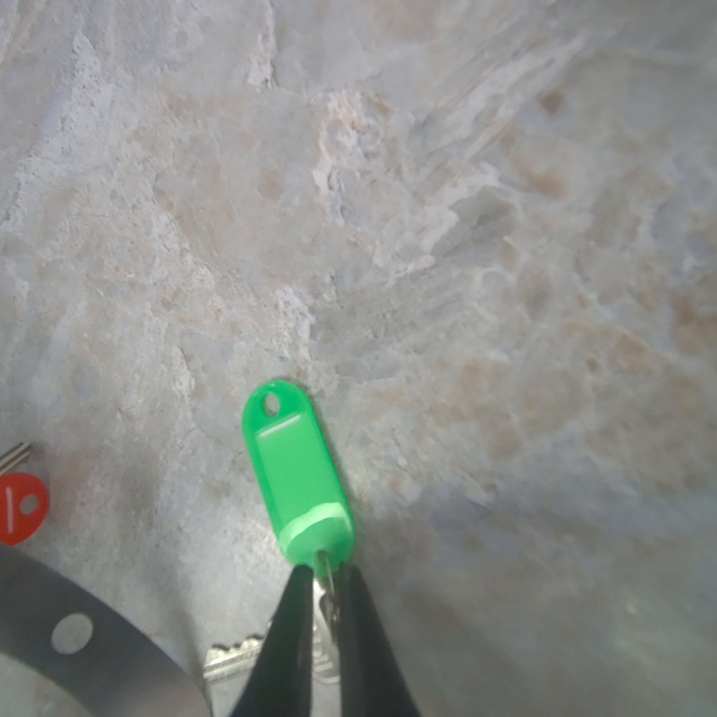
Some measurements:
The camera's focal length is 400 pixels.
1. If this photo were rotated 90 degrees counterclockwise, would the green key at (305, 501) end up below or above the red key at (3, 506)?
above
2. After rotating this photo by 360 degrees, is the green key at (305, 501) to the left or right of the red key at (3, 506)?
right
